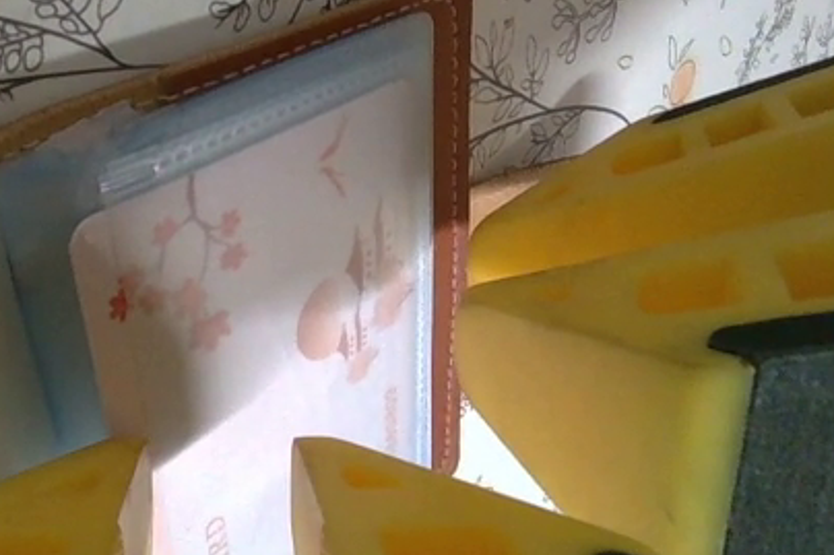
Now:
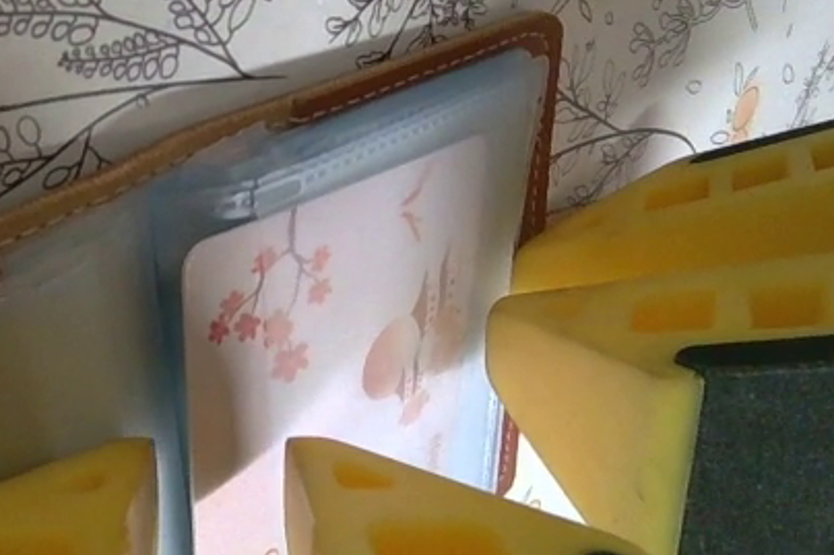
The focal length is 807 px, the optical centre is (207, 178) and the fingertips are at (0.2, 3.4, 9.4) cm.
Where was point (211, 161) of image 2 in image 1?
[73, 143]
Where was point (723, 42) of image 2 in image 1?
[653, 15]
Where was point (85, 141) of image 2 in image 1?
out of view
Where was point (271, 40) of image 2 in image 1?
[147, 27]
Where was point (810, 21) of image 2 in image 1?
out of view
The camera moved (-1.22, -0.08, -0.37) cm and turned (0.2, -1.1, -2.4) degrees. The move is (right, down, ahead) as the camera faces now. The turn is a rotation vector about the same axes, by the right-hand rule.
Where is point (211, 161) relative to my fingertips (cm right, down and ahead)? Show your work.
In image 1: (73, 143)
Lens distortion: small
Without the rotation = (73, 143) rotated by (-0.2, 1.1, 2.4) degrees = (90, 141)
Shift in x = 90 − 211 = -121 px
Pixels from centre = 90 − 207 = -117 px
Depth = (focal length × move right − pixels from centre × move ahead) / shift = (807 × (-1.22) − (-117) × (-0.37)) / (-121) = (-984.54 − 43.29) / (-121) = -1027.83 / (-121) = 8.5 cm
Right of the camera = (x − centre x) × depth / focal length = (211 − 207) × 8.5 / 807 = 0.0 cm
Down from the camera = (y − centre y) × depth / focal length = (161 − 178) × 8.5 / 807 = -0.2 cm
From the fingertips = (right, down, depth) − fingertips = (0.0, -0.2, 8.5) − (0.2, 3.4, 9.4) = (-0.2, -3.6, -0.9) cm
Between the fingers? no
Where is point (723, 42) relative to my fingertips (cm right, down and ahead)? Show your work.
In image 1: (653, 15)
Lens distortion: small
Without the rotation = (653, 15) rotated by (-0.2, 1.1, 2.4) degrees = (680, 35)
Shift in x = 680 − 723 = -43 px
Pixels from centre = 680 − 207 = 473 px
Depth = (focal length × move right − pixels from centre × move ahead) / shift = (807 × (-1.22) − 473 × (-0.37)) / (-43) = (-984.54 − (-175.01)) / (-43) = -809.53 / (-43) = 18.8 cm
Right of the camera ≈ 12.2 cm
Down from the camera ≈ -3.2 cm
From the fingertips = (right, down, depth) − fingertips = (12.2, -3.2, 18.8) − (0.2, 3.4, 9.4) = (12.0, -6.6, 9.4) cm
Between the fingers? no
